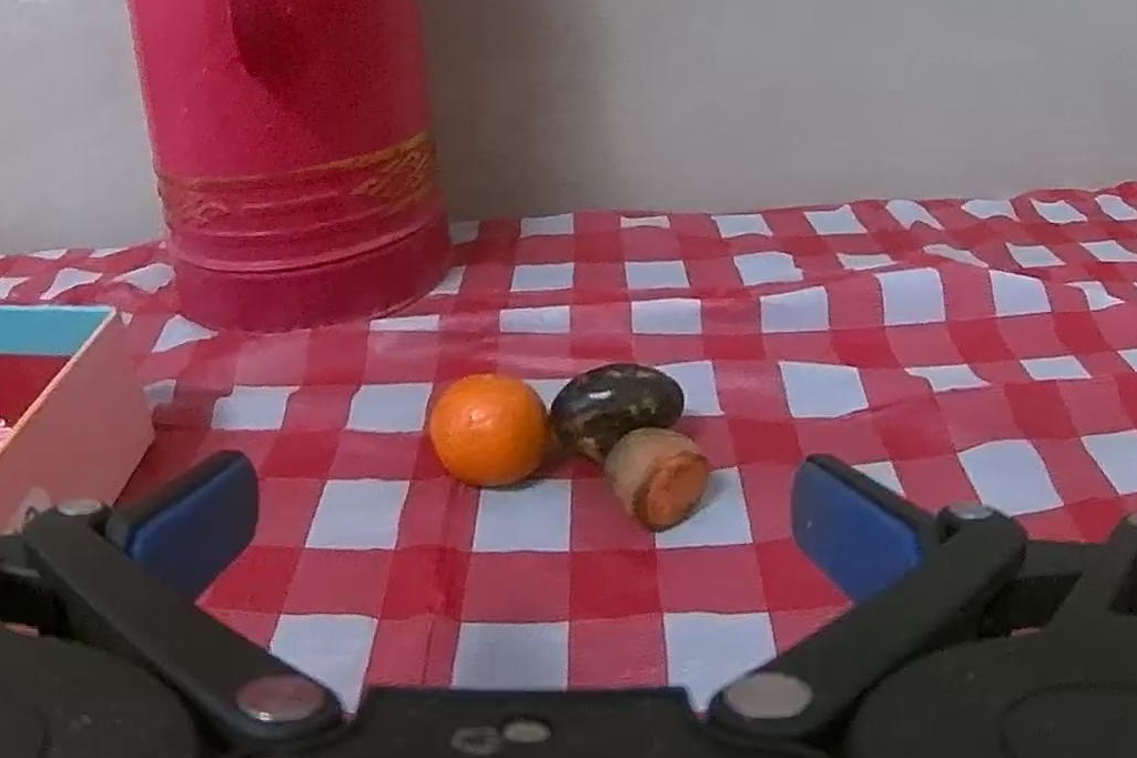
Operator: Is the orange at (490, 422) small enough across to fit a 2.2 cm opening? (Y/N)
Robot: N
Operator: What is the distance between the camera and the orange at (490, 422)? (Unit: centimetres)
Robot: Around 26.6 cm.
